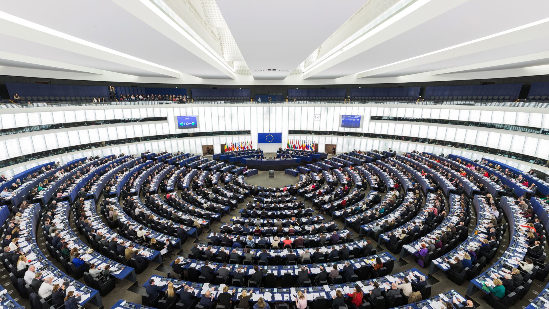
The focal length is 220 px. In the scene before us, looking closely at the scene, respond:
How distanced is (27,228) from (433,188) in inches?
1023

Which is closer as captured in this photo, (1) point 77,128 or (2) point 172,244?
(2) point 172,244

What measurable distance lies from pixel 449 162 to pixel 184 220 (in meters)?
25.7

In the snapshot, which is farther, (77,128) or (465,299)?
(77,128)

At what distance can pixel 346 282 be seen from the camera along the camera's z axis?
9203 mm

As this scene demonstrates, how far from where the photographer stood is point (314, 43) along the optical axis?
14.9 metres

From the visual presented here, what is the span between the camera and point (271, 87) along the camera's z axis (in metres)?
38.9

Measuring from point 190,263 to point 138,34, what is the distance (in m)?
12.2

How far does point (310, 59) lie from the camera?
88.0ft

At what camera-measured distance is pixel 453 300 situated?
7500 millimetres

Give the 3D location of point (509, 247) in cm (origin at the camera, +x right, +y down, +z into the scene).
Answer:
(1046, 411, 986)

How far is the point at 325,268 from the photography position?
30.7 ft

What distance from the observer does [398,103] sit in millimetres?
31250

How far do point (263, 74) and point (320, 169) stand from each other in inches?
602

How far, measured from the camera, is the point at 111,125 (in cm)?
2847

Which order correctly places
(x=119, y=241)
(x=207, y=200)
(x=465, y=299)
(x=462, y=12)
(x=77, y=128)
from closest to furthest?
(x=465, y=299) < (x=462, y=12) < (x=119, y=241) < (x=207, y=200) < (x=77, y=128)

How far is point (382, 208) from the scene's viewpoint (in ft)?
48.0

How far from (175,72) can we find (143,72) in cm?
693

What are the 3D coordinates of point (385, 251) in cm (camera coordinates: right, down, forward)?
(596, 521, 1195)

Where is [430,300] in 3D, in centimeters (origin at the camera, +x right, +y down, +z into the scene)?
(530, 496, 756)

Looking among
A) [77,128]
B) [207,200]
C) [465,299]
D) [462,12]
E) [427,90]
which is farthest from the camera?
[427,90]

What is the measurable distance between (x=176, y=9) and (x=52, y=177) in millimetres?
17459

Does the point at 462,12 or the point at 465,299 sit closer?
the point at 465,299
